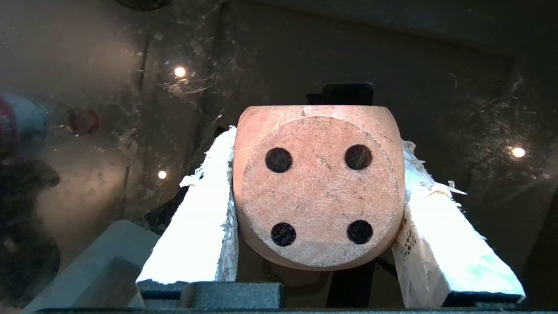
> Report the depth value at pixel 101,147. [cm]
~24.0cm.
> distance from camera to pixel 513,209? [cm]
~20.5cm.
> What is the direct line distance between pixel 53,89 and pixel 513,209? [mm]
~360mm.
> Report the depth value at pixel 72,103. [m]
~0.239m.
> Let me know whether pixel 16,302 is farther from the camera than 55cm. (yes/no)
No.
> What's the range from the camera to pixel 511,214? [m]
~0.205m.
